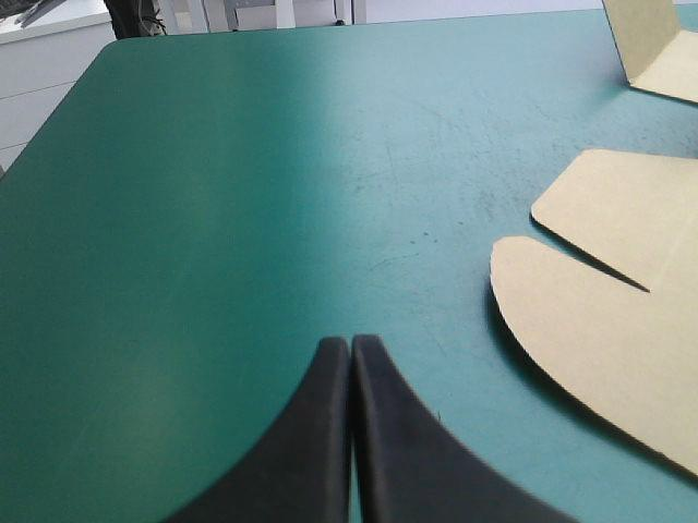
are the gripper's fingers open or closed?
closed, or very nearly

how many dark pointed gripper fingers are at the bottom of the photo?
there are two of them.

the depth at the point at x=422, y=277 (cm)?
36.7 cm

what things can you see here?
a green tabletop, tan flat pieces, a folded tan piece and dark gripper fingers

